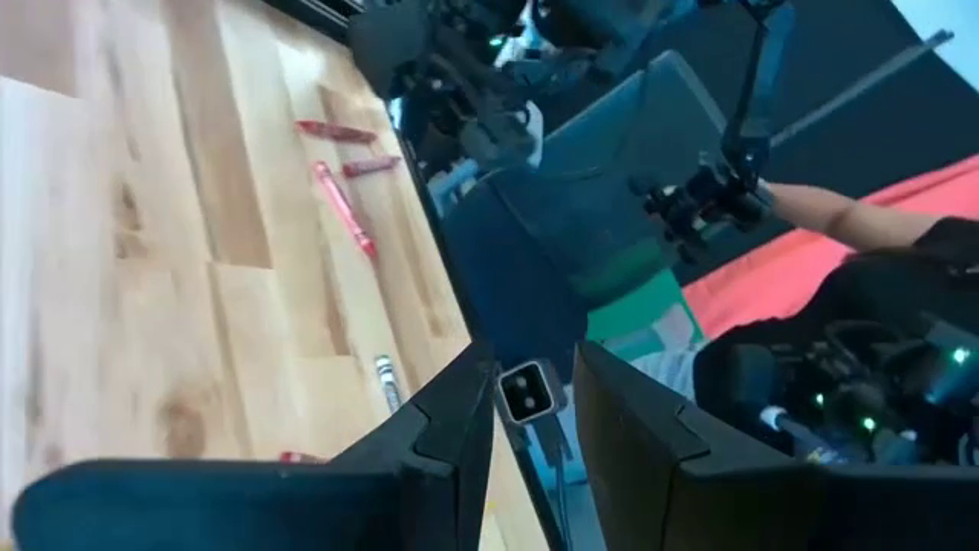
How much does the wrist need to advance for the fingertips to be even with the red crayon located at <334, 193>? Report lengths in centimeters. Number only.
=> 31.2
